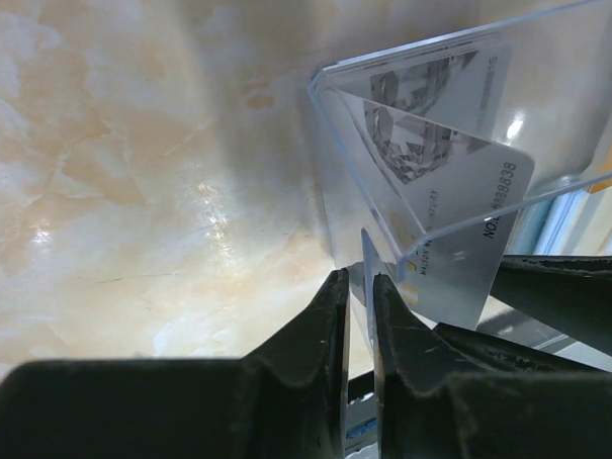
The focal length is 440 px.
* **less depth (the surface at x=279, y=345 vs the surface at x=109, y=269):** The surface at x=279, y=345.
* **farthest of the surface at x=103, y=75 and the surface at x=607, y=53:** The surface at x=607, y=53.
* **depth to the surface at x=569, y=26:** 132 mm.
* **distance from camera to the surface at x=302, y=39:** 108 mm.
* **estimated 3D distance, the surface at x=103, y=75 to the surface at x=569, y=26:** 137 mm.
